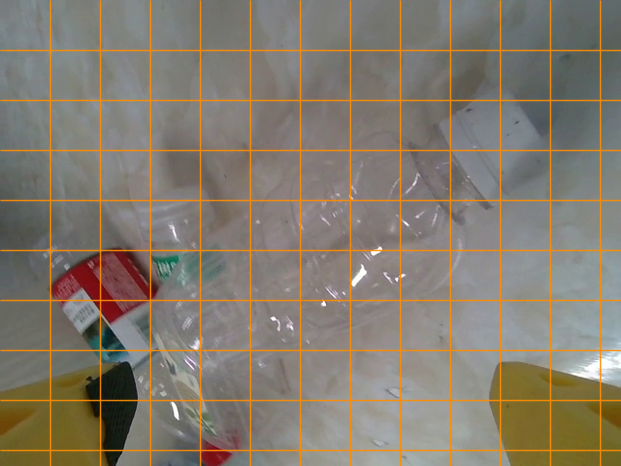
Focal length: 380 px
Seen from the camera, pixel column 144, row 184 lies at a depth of 274 millimetres.
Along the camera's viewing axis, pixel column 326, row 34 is 151 millimetres out.
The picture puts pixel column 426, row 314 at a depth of 178 millimetres.
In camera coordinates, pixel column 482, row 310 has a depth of 161 millimetres.
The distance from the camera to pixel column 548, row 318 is 146 millimetres.
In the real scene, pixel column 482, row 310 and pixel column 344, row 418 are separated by 135 millimetres, point to point.
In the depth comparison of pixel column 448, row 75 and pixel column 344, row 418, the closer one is pixel column 448, row 75.
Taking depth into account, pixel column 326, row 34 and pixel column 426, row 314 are 129 millimetres apart.
